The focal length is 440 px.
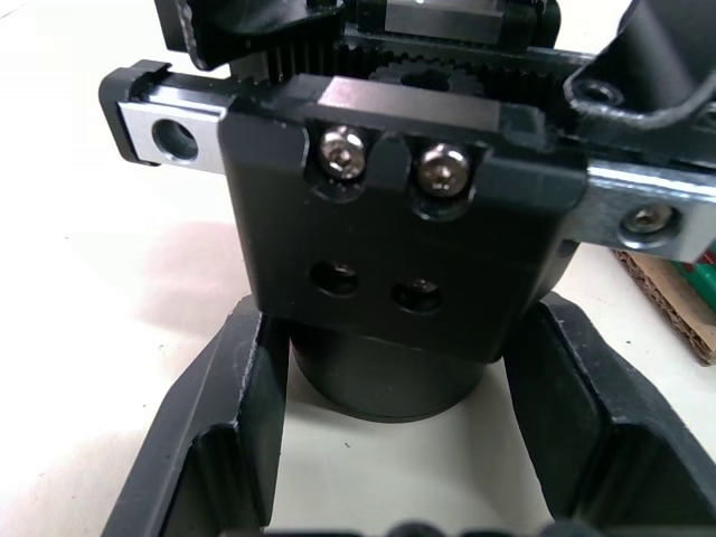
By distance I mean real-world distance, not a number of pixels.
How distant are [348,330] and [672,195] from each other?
4.2 centimetres

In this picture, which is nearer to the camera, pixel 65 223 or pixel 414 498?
pixel 414 498

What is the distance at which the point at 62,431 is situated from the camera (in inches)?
3.40

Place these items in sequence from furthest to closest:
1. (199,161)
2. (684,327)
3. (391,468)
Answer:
(684,327)
(391,468)
(199,161)

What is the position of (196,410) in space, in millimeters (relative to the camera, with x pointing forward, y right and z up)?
(59, -21, -19)

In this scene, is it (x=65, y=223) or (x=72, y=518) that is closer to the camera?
(x=72, y=518)

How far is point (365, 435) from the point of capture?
3.45 inches

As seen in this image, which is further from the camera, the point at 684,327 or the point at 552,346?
the point at 684,327

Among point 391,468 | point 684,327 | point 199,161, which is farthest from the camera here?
point 684,327

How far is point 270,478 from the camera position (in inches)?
2.73

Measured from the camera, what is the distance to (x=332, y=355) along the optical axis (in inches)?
2.87

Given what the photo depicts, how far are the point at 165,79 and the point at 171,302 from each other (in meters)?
0.060

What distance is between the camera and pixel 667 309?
0.110 m

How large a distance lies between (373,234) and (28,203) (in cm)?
13.2

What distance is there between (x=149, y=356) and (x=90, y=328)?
0.058 feet

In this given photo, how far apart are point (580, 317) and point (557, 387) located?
1.2cm

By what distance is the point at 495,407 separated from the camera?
9.3cm

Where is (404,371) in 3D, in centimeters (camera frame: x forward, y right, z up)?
(7.1, 0.8, -1.7)

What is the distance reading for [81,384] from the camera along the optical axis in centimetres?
9.3

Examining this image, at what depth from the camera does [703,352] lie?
10.2cm

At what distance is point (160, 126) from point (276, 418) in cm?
4.9

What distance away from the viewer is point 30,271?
0.114 metres

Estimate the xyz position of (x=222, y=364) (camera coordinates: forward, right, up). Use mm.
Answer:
(65, -20, -14)
